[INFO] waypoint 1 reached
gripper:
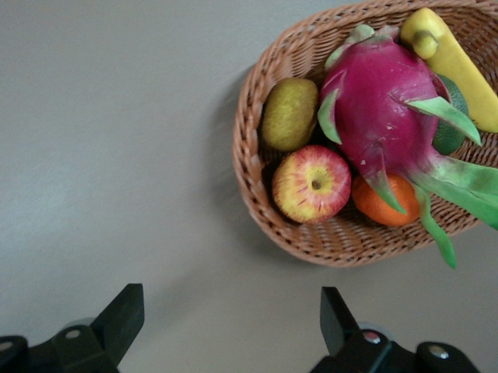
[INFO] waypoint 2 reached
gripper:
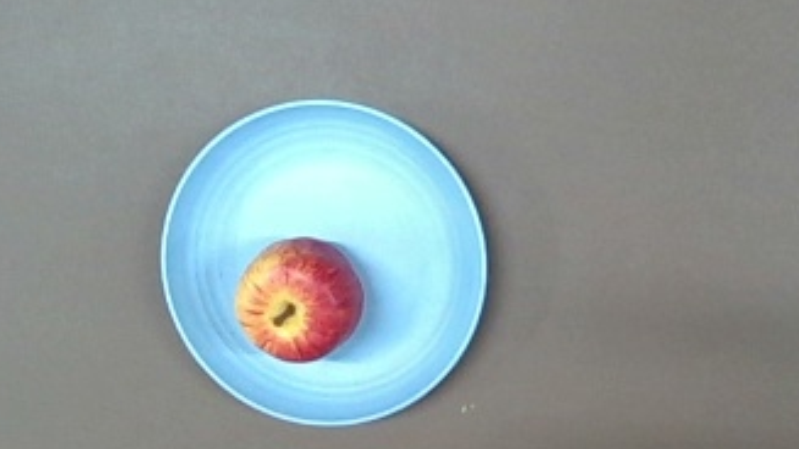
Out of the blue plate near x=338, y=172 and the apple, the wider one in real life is the blue plate.
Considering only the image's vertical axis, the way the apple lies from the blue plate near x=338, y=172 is down.
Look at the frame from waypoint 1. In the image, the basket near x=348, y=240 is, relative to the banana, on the left.
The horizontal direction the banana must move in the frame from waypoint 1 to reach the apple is left.
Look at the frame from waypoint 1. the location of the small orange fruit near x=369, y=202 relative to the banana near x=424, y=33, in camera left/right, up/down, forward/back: 21 millimeters left, 137 millimeters down and 60 millimeters forward
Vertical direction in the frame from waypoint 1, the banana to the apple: down.
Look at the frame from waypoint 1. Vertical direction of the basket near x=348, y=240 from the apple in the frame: down
